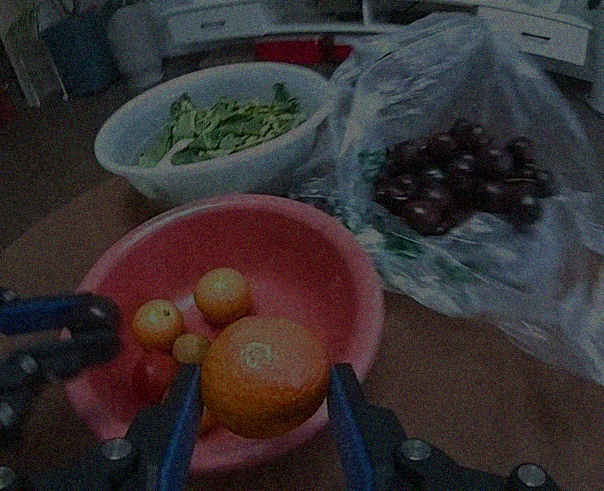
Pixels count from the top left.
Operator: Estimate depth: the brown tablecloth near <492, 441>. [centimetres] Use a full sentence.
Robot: The depth of the brown tablecloth near <492, 441> is 20.0 cm.
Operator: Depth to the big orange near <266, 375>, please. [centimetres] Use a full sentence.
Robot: In camera coordinates, the big orange near <266, 375> has a depth of 11.0 cm.
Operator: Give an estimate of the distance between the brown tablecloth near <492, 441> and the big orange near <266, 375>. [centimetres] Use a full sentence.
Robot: The direct distance between the brown tablecloth near <492, 441> and the big orange near <266, 375> works out to 17.3 cm.
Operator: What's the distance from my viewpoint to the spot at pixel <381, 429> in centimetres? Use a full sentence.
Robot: The estimated depth of the spot at pixel <381, 429> from the camera is 8.4 cm.
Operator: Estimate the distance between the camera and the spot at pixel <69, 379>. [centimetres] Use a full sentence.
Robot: The spot at pixel <69, 379> sits 14.4 cm from the camera.
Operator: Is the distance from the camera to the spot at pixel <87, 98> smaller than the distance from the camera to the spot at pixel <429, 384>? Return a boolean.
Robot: false
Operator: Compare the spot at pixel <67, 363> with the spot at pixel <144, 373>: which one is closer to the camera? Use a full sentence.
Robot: Comparing the spot at pixel <67, 363> and the spot at pixel <144, 373>, the smaller distance from the camera belongs to the spot at pixel <67, 363>.
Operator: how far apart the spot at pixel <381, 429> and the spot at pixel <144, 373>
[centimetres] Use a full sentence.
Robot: The Euclidean distance from the spot at pixel <381, 429> to the spot at pixel <144, 373> measures 18.2 cm.
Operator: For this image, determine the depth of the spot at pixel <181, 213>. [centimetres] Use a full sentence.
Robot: The range from the camera to the spot at pixel <181, 213> is 28.5 cm.
